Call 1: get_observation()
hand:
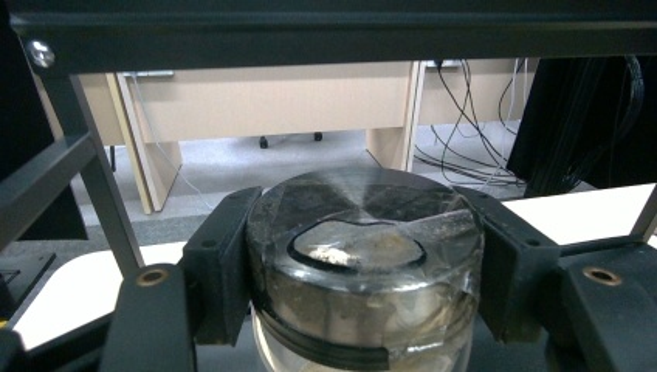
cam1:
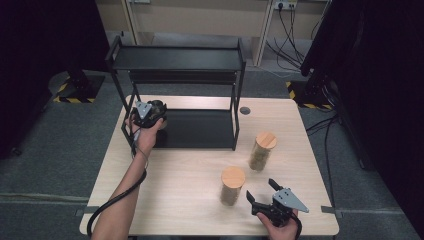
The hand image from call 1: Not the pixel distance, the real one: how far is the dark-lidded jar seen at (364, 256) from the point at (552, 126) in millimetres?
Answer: 1456 mm.
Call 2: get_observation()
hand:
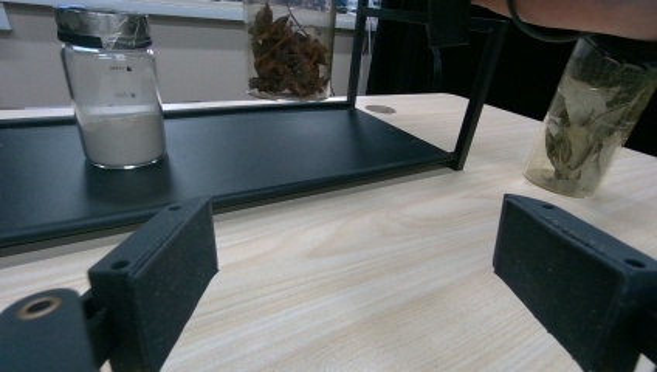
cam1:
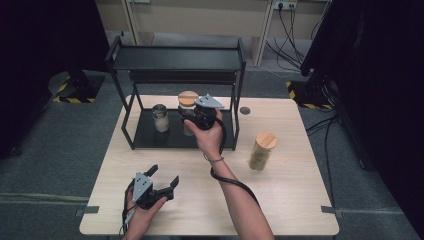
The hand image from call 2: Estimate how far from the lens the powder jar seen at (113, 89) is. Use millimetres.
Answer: 226 mm.
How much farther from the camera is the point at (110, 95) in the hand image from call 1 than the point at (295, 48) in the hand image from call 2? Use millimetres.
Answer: 994 mm.
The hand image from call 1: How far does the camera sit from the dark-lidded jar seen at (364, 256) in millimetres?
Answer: 72 mm.
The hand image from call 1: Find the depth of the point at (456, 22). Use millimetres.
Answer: 156 mm.
